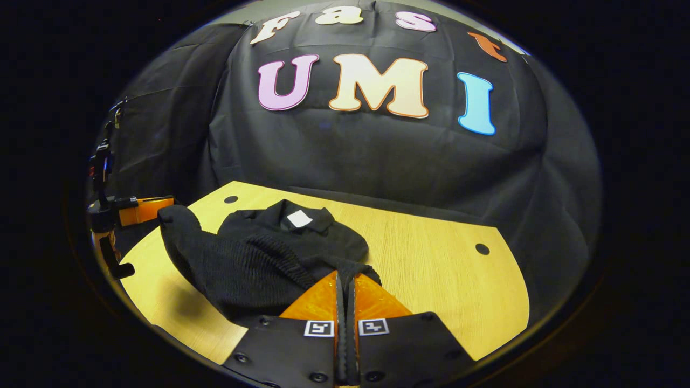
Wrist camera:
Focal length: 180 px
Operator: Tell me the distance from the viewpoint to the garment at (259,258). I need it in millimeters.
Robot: 143mm
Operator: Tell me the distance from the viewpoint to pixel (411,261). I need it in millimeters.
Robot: 341mm
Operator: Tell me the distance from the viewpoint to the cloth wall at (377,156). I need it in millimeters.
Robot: 603mm
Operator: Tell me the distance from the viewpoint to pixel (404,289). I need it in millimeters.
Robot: 275mm
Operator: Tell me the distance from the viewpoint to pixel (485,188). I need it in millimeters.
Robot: 554mm
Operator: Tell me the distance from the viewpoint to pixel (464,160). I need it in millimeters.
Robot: 525mm
